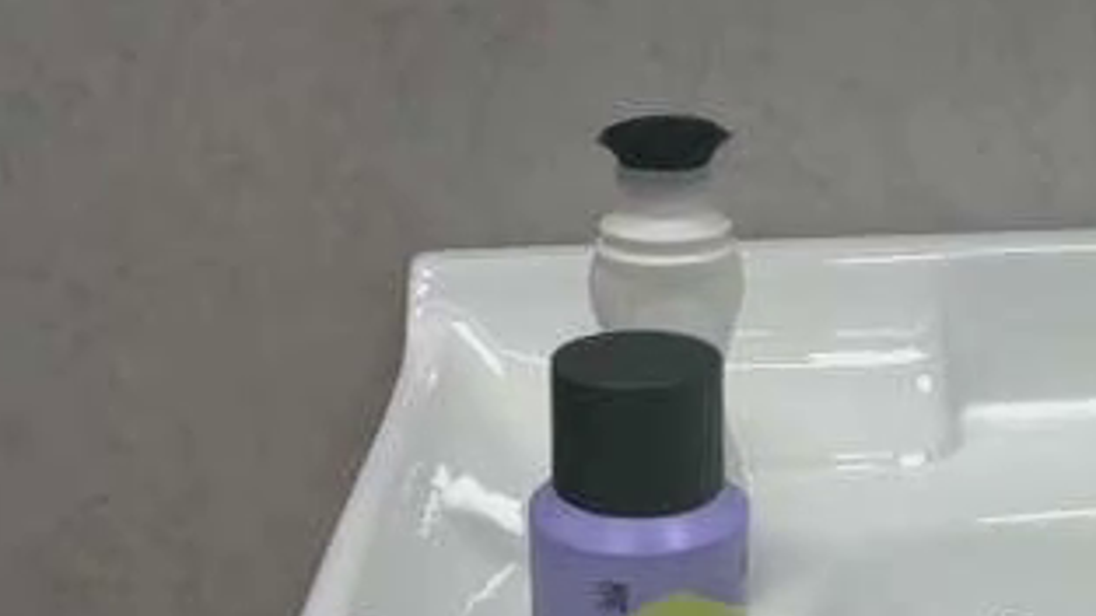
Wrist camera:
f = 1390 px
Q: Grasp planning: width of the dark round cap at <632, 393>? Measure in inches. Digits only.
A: 1.3
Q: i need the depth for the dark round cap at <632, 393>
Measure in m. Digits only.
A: 0.271
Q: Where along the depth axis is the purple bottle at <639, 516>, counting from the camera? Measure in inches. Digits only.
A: 10.8
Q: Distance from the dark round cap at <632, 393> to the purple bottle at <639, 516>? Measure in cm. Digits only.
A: 2.4
